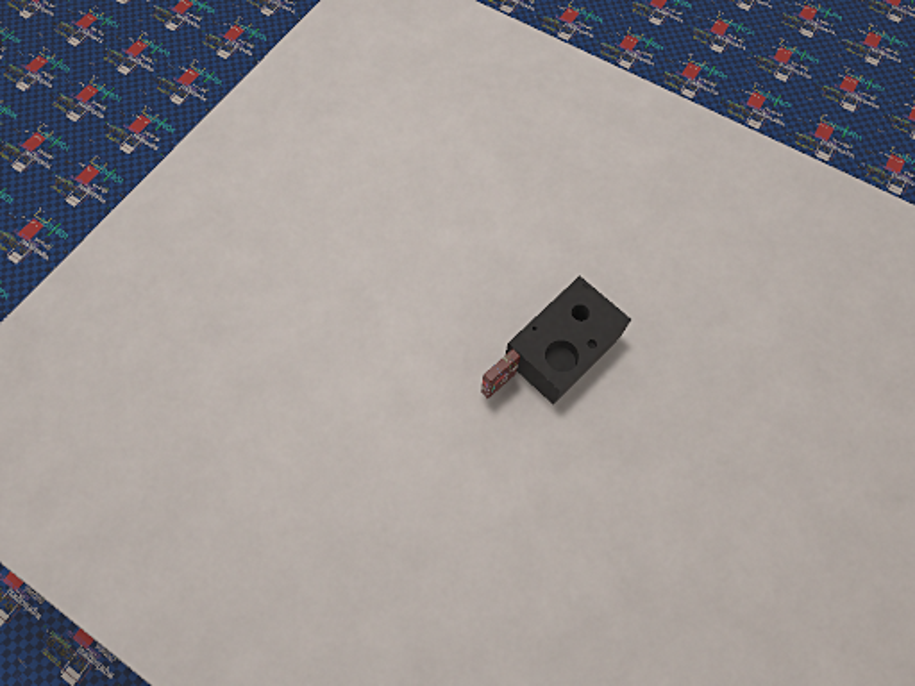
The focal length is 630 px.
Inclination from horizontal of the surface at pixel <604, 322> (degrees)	0
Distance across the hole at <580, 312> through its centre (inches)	1.0
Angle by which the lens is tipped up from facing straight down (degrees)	22
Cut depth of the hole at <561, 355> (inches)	0.9
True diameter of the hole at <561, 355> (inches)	1.7
